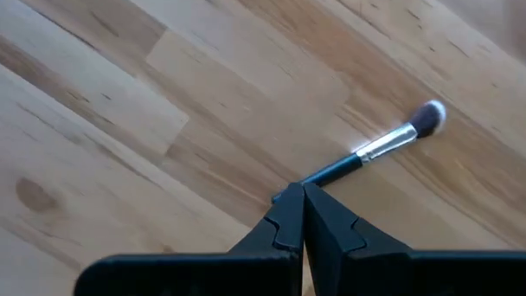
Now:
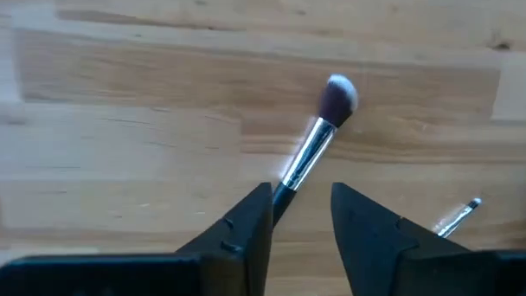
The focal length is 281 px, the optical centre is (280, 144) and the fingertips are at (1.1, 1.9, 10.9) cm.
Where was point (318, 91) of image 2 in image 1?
[416, 107]
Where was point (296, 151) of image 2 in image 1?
[374, 139]
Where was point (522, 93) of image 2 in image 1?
out of view
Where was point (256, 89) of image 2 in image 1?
[374, 78]
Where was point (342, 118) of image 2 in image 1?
[423, 133]
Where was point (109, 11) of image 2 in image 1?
out of view
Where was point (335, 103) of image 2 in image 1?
[426, 118]
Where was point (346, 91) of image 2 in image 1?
[439, 114]
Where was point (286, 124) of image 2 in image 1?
[380, 115]
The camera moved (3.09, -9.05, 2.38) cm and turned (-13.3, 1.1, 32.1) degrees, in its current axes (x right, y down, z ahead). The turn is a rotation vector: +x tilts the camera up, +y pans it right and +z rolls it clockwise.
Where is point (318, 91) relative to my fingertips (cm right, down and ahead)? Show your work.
Match in image 1: (416, 107)
Lens distortion: small
Without the rotation = (416, 107) rotated by (13.3, -1.1, -32.1) degrees = (359, -32)
Disparity in y = -32 − 91 = -123 px
Pixels from centre = -32 − 144 = -176 px
Depth = (focal length × move down − pixels from centre × move ahead) / disparity = (281 × (-9.05) − (-176) × 2.38) / (-123) = (-2543.05 − (-418.88)) / (-123) = -2124.17 / (-123) = 17.3 cm
Right of the camera = (x − centre x) × depth / focal length = (318 − 280) × 17.3 / 281 = 2.3 cm
Down from the camera = (y − centre y) × depth / focal length = (91 − 144) × 17.3 / 281 = -3.3 cm
From the fingertips = (right, down, depth) − fingertips = (2.3, -3.3, 17.3) − (1.1, 1.9, 10.9) = (1.2, -5.2, 6.4) cm
Would the fingertips close on that exact spot? no
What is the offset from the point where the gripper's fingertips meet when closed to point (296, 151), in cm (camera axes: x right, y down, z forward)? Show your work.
Match in image 1: (374, 139)
Lens distortion: small
Without the rotation = (374, 139) rotated by (13.3, -1.1, -32.1) degrees = (337, 25)
Disparity in y = 25 − 151 = -126 px
Pixels from centre = 25 − 144 = -119 px
Depth = (focal length × move down − pixels from centre × move ahead) / disparity = (281 × (-9.05) − (-119) × 2.38) / (-126) = (-2543.05 − (-283.22)) / (-126) = -2259.83 / (-126) = 17.9 cm
Right of the camera = (x − centre x) × depth / focal length = (296 − 280) × 17.9 / 281 = 1.0 cm
Down from the camera = (y − centre y) × depth / focal length = (151 − 144) × 17.9 / 281 = 0.4 cm
From the fingertips = (right, down, depth) − fingertips = (1.0, 0.4, 17.9) − (1.1, 1.9, 10.9) = (-0.1, -1.5, 7.0) cm
Would the fingertips close on that exact spot? no
